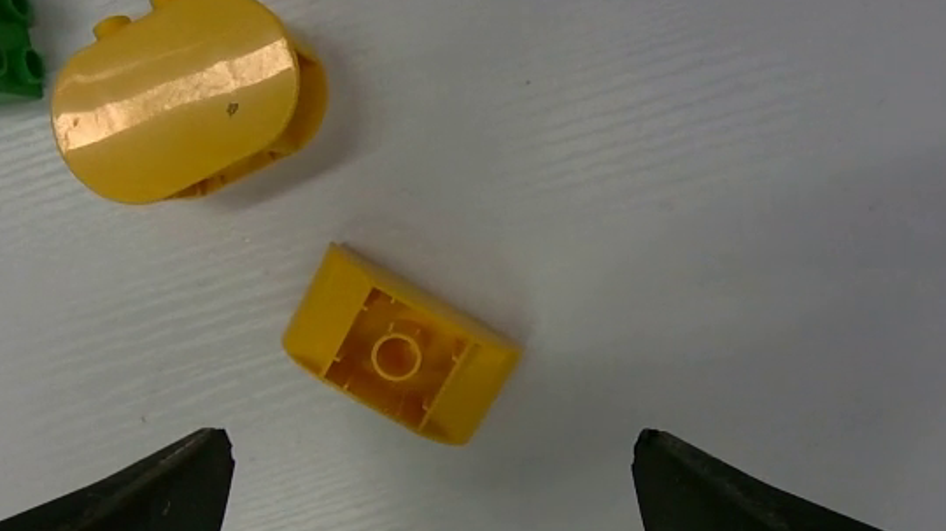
**what's the side-to-side gap from the fingers to the upturned yellow brick seen at (x=398, y=346)
Report lengths in centimeters.**
left 0.8 centimetres

**How far ahead of your fingertips is the upturned yellow brick seen at (x=398, y=346), counting only the way the gripper faces in centimeters?**
4.2 centimetres

**What's the straight-line gap from fingertip to the rounded yellow brick seen at (x=181, y=92) in centimeters?**
10.0 centimetres

